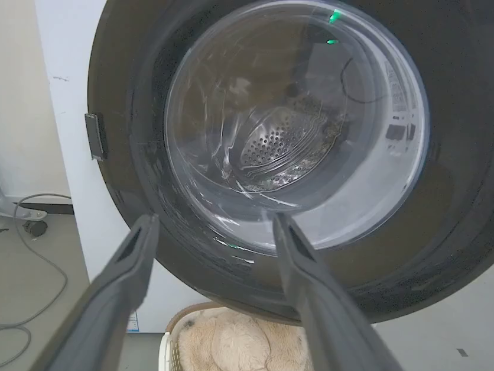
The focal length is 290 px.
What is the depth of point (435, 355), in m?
0.629
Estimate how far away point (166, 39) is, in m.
0.341
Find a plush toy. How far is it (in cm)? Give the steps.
Pixel: (243, 354)
Edges: (182, 368), (305, 368)
Apparent size = 305 - 182 = 123 px
True size ~ 19.8 cm
Distance from the camera = focal length * true size / apparent size = 290 * 19.8 / 123 = 46.7 cm
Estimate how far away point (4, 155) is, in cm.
93.3
